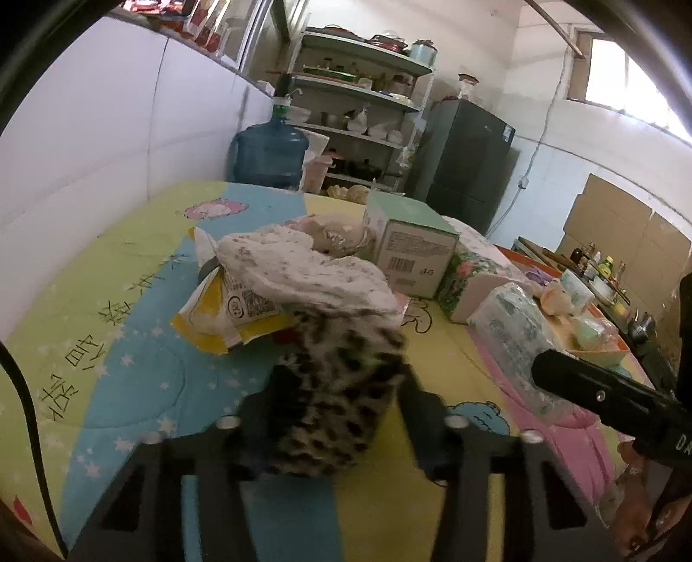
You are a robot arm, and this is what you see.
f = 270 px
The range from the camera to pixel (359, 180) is 184 cm.
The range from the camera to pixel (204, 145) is 49 cm.
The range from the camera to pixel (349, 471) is 10 cm.
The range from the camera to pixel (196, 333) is 12 cm.
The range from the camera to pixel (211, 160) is 58 cm.
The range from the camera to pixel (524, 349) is 10 cm.
